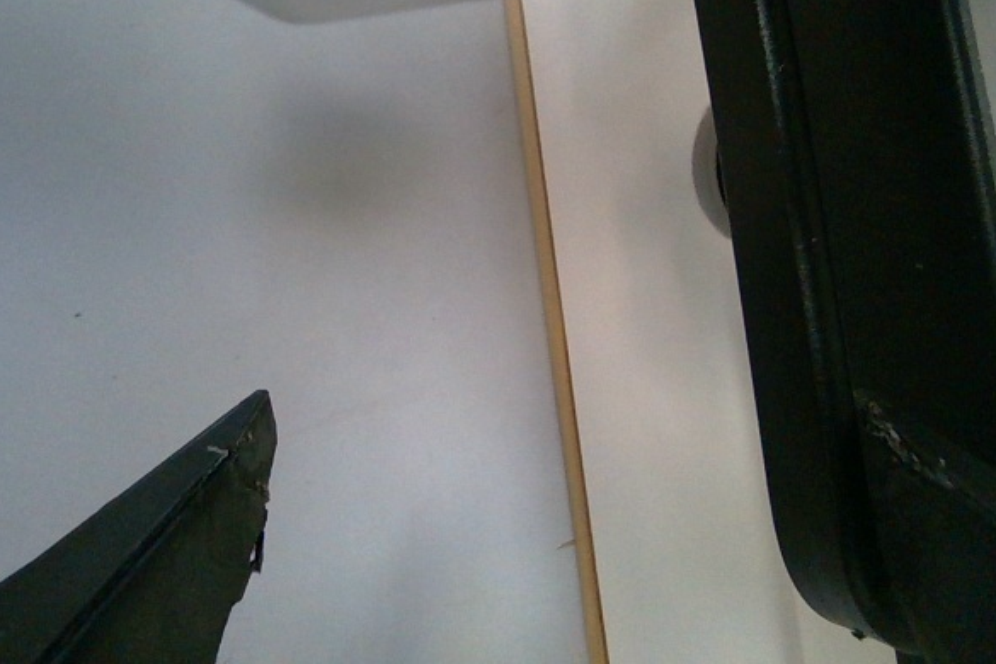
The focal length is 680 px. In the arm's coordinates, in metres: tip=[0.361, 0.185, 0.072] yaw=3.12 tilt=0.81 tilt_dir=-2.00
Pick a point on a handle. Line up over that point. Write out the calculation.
Handle: at (794, 237)
Where the gripper would land: (349, 407)
Offset right in the image: about 0.027 m
Offset up in the image: about 0.025 m
Image right, in the arm's axes = (cos(yaw), sin(yaw)) = (cos(3.12), sin(3.12)) = (-1.000, 0.022)
Image up, in the arm's axes = (-sin(yaw), cos(yaw)) = (-0.022, -1.000)
Move = offset right * image right + offset up * image up = 0.027 * (-1.000, 0.022) + 0.025 * (-0.022, -1.000) = (-0.028, -0.024) m
Goal = tip + move = (0.361, 0.185) + (-0.028, -0.024) = (0.333, 0.161) m
Length of the move = sqrt((-0.028)^2 + (-0.024)^2) = 0.037 m
Lined up before the move (within 0.02 m)? 0.037 >= 0.02, so no
